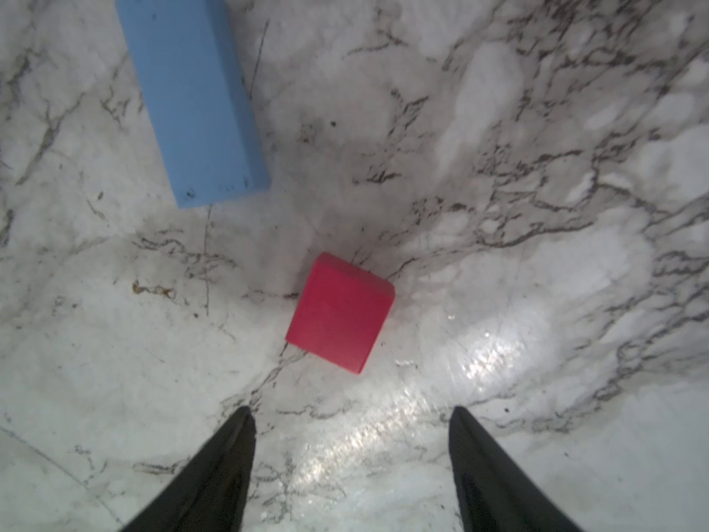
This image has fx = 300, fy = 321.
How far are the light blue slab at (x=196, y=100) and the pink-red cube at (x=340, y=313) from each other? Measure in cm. ~7.8 cm
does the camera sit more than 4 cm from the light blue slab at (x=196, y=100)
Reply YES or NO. YES
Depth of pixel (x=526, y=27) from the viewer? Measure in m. Roughly 0.091 m.
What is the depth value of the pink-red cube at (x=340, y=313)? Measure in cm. It's 10.2 cm away.
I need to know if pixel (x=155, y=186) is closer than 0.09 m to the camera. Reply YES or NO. NO
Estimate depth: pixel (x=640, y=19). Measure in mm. 88 mm, roughly.
